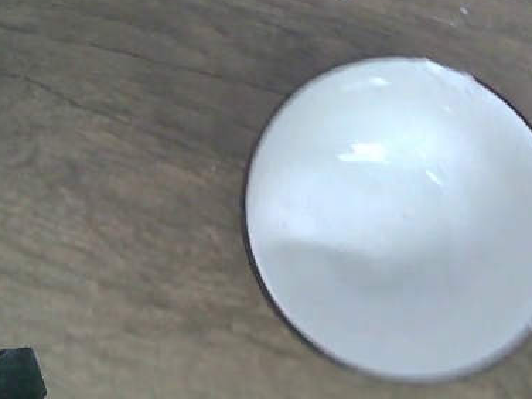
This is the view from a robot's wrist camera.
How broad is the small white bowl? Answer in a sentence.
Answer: Measured across, the small white bowl comes to 11.0 centimetres.
